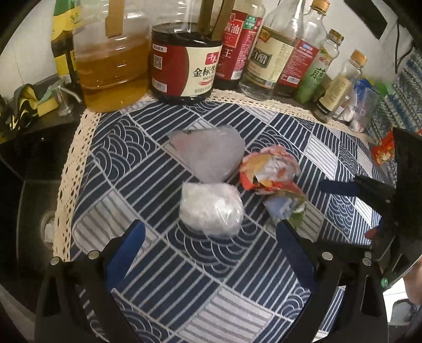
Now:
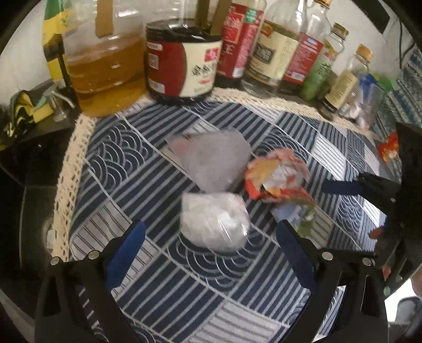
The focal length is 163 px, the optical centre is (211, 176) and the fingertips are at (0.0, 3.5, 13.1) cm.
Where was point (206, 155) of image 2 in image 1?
[204, 150]
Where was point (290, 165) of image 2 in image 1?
[281, 159]
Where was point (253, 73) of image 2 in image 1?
[250, 76]
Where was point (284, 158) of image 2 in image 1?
[275, 153]
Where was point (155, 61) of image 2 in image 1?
[159, 62]
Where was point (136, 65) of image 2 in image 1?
[140, 65]
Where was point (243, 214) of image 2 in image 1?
[237, 201]
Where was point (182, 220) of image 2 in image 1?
[181, 207]
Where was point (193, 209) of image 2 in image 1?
[192, 195]
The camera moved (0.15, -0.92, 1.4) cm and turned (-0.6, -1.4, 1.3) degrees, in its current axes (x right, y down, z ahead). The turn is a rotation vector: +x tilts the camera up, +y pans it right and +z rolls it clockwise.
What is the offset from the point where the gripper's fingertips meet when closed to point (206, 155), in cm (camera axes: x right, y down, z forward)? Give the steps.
In image 1: (204, 150)
Lens distortion: small
With the camera's turn undone = (204, 150) rotated by (0.6, 1.4, -1.3) degrees = (207, 148)
Disparity in y = 148 - 155 = -7 px, too small to triangulate
Depth by eye ≈ 12.8 cm
Right of the camera = (x - centre x) * depth / focal length = (206 - 211) * 12.8 / 163 = -0.4 cm
Down from the camera = (y - centre y) * depth / focal length = (155 - 176) * 12.8 / 163 = -1.6 cm
From the fingertips = (right, down, depth) - fingertips = (-0.4, -1.6, 12.8) - (0.0, 3.5, 13.1) = (-0.4, -5.1, -0.3) cm
Between the fingers? no
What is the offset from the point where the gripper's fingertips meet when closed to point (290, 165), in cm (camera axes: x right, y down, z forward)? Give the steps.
In image 1: (281, 159)
Lens distortion: small
With the camera's turn undone = (281, 159) rotated by (0.6, 1.4, -1.3) degrees = (285, 155)
Disparity in y = 155 - 165 = -10 px
Pixels from centre = 155 - 176 = -21 px
Depth = (focal length * move down - pixels from centre * move ahead) / disparity = (163 * (-0.92) - (-21) * 1.4) / (-10) = (-149.96 - (-29.4)) / (-10) = -120.56 / (-10) = 12.1 cm
Right of the camera ≈ 6.4 cm
Down from the camera ≈ -0.9 cm
From the fingertips = (right, down, depth) - fingertips = (6.4, -0.9, 12.1) - (0.0, 3.5, 13.1) = (6.4, -4.4, -1.0) cm
Between the fingers? no
